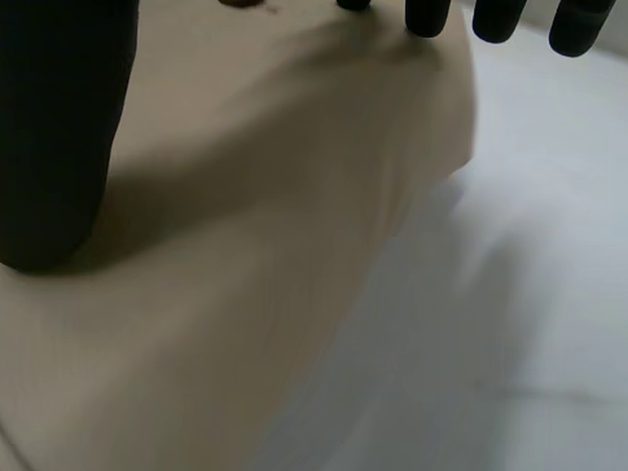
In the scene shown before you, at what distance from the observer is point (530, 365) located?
185 mm

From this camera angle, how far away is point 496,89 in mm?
411

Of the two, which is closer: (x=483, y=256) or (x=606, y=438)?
(x=606, y=438)

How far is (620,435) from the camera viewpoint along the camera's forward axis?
16.7 cm

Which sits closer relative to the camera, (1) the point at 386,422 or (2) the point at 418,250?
(1) the point at 386,422

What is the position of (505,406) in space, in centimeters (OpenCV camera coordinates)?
(6.4, 5.7, 16.9)

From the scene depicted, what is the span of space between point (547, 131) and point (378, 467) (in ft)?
0.95

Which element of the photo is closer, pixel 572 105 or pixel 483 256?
pixel 483 256

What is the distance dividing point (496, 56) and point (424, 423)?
0.43 metres

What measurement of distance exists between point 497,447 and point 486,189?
6.08 inches

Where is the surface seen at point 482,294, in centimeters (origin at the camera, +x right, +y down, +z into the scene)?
(7.0, 2.4, 21.1)

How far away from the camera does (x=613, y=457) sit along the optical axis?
6.30 inches

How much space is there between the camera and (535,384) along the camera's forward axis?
0.584 feet

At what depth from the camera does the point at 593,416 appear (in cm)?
17.1

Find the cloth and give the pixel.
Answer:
(224, 242)

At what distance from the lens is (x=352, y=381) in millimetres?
174

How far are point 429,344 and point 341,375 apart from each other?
3.5 centimetres

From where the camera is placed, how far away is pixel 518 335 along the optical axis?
0.641 ft
